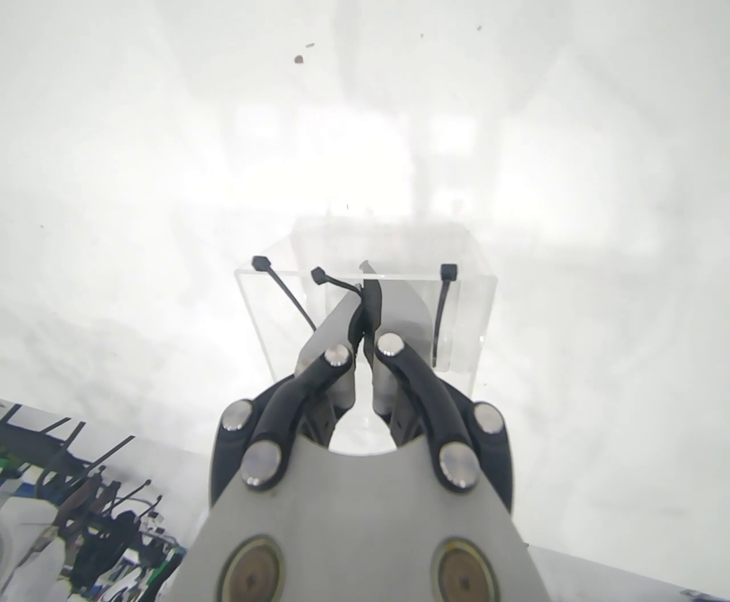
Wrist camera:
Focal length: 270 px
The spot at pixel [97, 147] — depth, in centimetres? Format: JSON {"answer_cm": 12.3}
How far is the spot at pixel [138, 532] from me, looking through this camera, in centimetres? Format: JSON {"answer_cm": 300.4}
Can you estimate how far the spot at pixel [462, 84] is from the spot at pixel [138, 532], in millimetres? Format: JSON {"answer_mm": 5045}
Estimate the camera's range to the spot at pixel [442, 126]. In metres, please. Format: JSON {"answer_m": 0.094}
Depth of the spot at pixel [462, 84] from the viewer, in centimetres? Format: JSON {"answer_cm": 8.6}
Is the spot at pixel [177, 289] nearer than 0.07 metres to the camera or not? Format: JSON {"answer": false}
